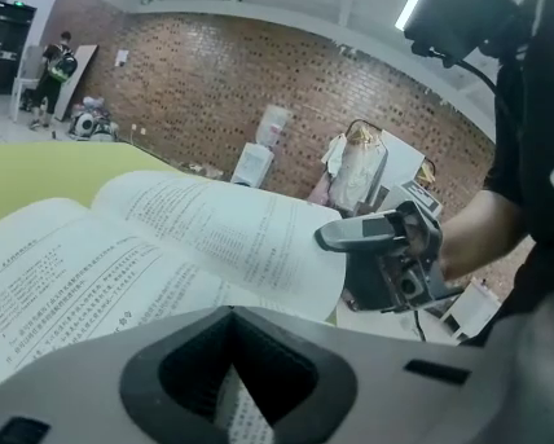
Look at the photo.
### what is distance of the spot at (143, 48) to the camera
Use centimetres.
178.9

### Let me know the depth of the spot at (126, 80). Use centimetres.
195.0

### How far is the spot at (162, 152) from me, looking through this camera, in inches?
87.8

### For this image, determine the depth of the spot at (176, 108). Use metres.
2.042

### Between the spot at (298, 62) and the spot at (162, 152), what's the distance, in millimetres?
2011

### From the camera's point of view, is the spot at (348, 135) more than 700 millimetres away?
yes

